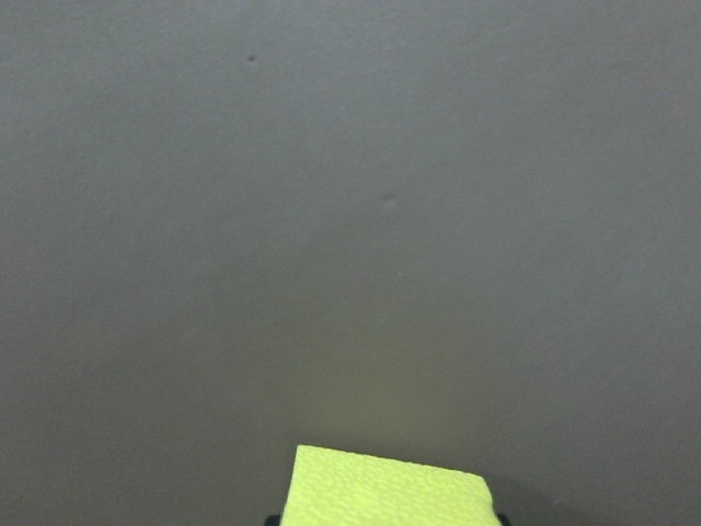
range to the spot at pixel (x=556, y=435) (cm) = 17.6
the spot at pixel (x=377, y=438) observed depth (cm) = 17.1
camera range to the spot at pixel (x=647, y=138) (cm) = 18.2
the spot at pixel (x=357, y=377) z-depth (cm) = 17.1
